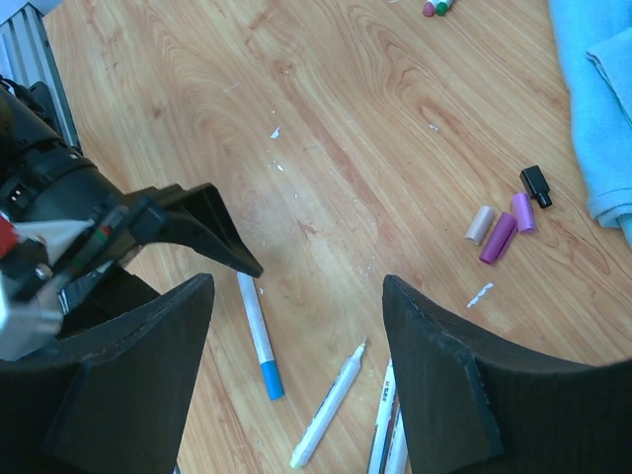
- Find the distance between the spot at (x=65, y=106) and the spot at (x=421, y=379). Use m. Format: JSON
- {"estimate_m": 0.620}
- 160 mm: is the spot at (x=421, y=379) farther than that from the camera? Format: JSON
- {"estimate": false}
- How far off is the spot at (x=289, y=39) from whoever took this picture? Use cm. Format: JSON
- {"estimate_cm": 44.1}
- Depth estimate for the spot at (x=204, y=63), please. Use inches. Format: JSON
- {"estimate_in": 18.6}
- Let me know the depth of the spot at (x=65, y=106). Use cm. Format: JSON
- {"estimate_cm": 53.8}
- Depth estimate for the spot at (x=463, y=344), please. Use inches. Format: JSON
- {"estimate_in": 3.2}
